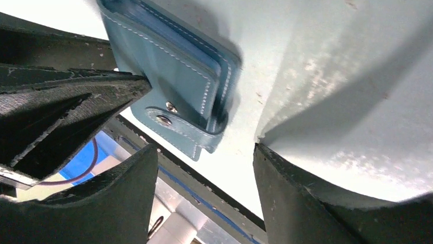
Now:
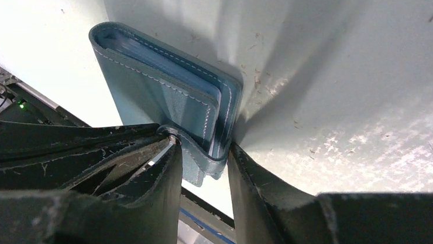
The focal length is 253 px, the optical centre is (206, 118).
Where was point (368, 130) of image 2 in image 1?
[295, 60]
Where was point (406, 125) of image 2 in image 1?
[320, 49]
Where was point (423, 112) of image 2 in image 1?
[327, 31]
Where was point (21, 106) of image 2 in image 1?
hidden
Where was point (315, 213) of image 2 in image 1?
on the gripper
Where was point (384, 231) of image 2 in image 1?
on the gripper
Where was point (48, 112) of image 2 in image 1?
hidden
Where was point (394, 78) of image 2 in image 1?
out of view
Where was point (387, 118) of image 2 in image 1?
[304, 43]
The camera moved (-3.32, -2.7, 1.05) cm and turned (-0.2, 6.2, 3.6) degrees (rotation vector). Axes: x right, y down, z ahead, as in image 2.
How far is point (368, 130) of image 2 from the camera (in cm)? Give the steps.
Match in image 1: (295, 60)
Lens distortion: small
Without the rotation = (295, 60) rotated by (0.2, -6.2, -3.6) degrees = (262, 56)
Disparity in x = 262 - 368 = -106 px
Pixels from centre = 262 - 206 = 56 px
Depth = (focal length * move right - pixels from centre * move ahead) / disparity = (253 * (-3.32) - 56 * 1.05) / (-106) = (-839.96 - 58.8) / (-106) = -898.76 / (-106) = 8.5 cm
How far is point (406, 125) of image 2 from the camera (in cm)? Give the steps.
Match in image 1: (320, 49)
Lens distortion: small
Without the rotation = (320, 49) rotated by (0.2, -6.2, -3.6) degrees = (284, 45)
Disparity in x = 284 - 406 = -122 px
Pixels from centre = 284 - 206 = 78 px
Depth = (focal length * move right - pixels from centre * move ahead) / disparity = (253 * (-3.32) - 78 * 1.05) / (-122) = (-839.96 - 81.9) / (-122) = -921.86 / (-122) = 7.6 cm
